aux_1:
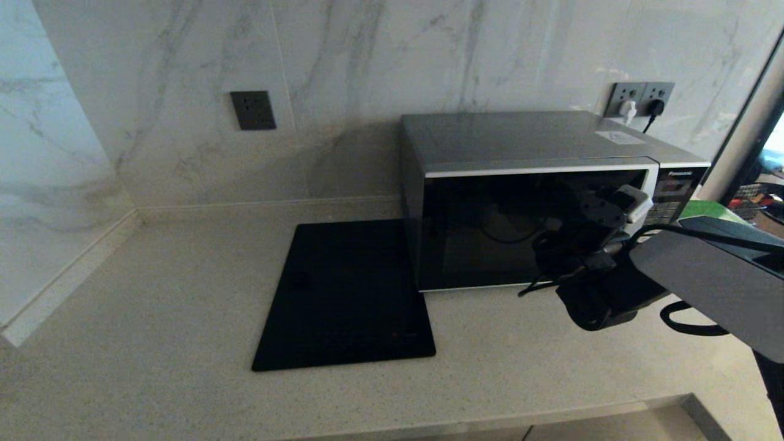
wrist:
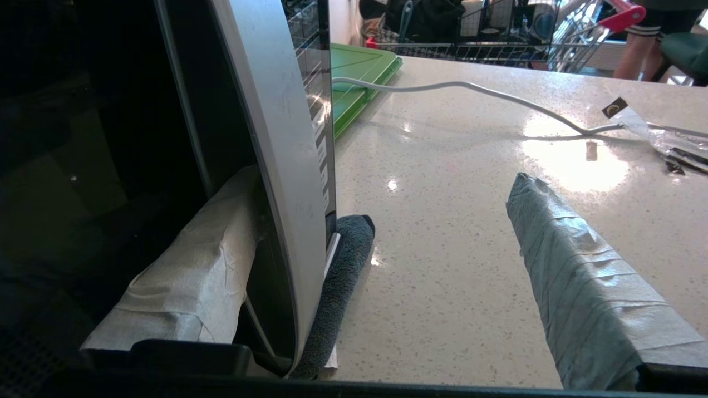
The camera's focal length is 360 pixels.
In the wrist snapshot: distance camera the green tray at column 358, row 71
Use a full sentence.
The distance between the lens and the green tray at column 358, row 71 is 63.5 centimeters.

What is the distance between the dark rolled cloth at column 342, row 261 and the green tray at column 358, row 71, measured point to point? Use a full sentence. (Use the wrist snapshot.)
A string stretched from the dark rolled cloth at column 342, row 261 to the green tray at column 358, row 71 would measure 43.7 centimeters.

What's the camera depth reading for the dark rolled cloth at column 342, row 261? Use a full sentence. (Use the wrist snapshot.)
The z-distance from the camera to the dark rolled cloth at column 342, row 261 is 30.0 centimeters.

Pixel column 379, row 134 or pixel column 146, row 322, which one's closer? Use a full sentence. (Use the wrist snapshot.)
Weighing pixel column 146, row 322 against pixel column 379, row 134 for camera distance, the nearer is pixel column 146, row 322.

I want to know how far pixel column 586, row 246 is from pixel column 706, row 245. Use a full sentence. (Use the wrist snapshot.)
The segment joining pixel column 586, row 246 and pixel column 706, row 245 has a length of 38.1 centimeters.

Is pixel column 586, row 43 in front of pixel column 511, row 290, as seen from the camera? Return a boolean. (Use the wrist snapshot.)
False

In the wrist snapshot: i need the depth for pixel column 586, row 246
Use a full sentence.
The camera is separated from pixel column 586, row 246 by 9.1 centimeters.

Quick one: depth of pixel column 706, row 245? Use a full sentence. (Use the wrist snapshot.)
The depth of pixel column 706, row 245 is 34.3 centimeters.

